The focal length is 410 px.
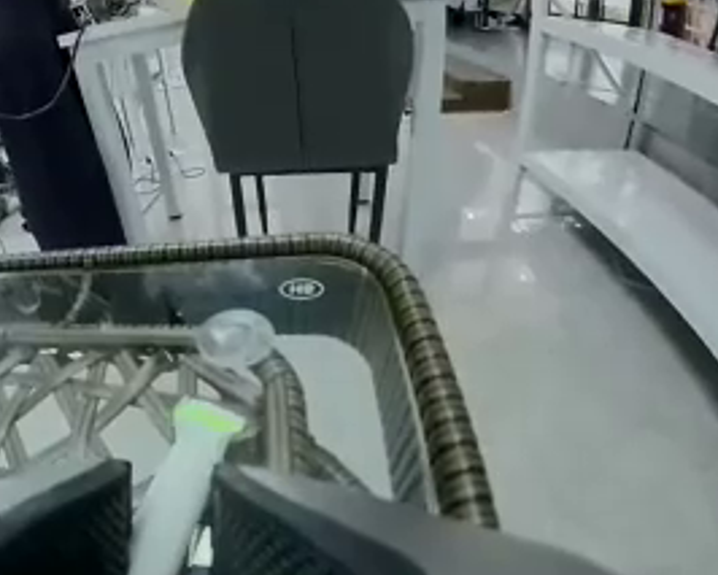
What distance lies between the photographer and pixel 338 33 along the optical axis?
0.633 m

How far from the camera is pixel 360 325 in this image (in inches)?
7.09

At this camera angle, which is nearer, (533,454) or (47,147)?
(47,147)

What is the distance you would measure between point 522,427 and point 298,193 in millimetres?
1156

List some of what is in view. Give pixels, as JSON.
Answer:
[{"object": "straw", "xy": [149, 554]}]

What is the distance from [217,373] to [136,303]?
0.060 meters

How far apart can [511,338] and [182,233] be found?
3.739 feet

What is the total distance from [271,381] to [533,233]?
1554mm

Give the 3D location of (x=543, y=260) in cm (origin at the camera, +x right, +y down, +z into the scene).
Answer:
(61.1, -8.2, 142.2)

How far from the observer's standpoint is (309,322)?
17.8 centimetres

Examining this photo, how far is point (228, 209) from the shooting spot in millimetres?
1580

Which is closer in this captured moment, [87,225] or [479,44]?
[87,225]

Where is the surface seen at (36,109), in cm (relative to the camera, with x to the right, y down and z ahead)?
(-61.9, -37.6, 59.6)

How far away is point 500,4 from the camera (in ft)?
13.299

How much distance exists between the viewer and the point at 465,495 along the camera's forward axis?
0.117m

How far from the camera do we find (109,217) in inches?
32.78

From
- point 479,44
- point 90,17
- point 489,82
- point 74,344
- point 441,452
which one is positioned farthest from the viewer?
point 479,44

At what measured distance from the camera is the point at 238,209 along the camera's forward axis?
3.174 ft
